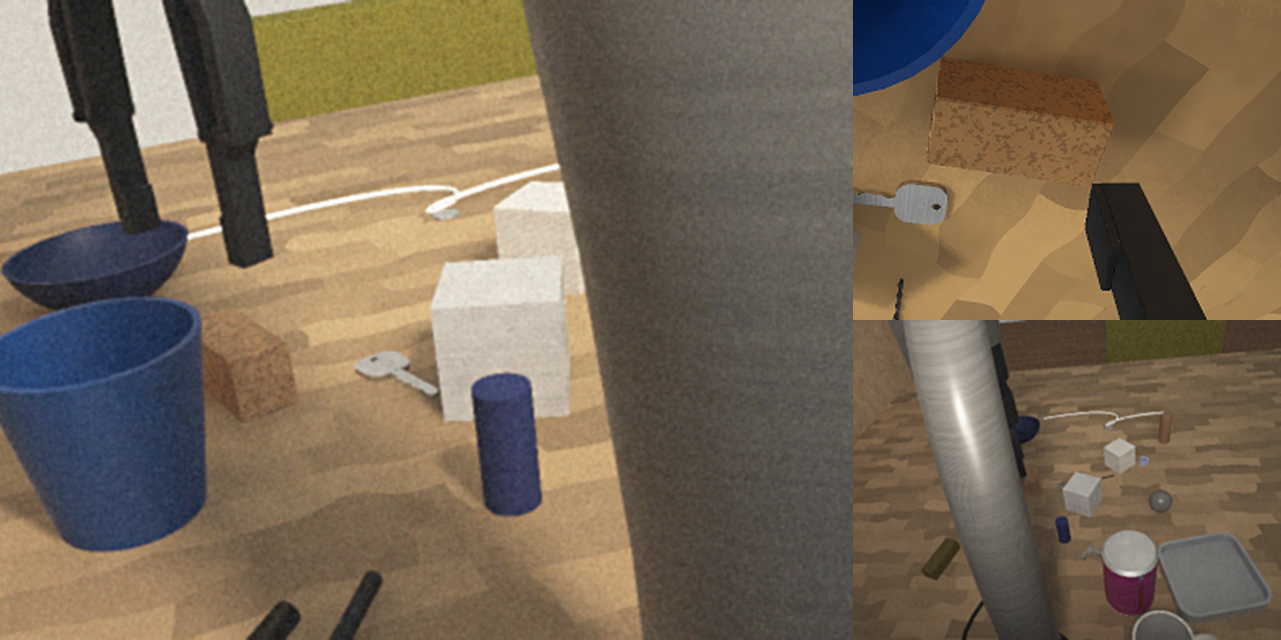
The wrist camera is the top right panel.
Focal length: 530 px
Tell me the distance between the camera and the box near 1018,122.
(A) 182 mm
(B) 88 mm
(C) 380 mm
(A) 182 mm
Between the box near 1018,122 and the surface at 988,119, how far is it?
10 mm
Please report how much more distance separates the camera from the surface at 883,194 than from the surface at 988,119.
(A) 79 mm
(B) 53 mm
(B) 53 mm
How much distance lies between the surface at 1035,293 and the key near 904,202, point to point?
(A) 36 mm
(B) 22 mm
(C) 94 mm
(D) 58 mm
(C) 94 mm
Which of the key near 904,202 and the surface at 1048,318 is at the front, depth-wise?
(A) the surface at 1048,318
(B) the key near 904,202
(B) the key near 904,202
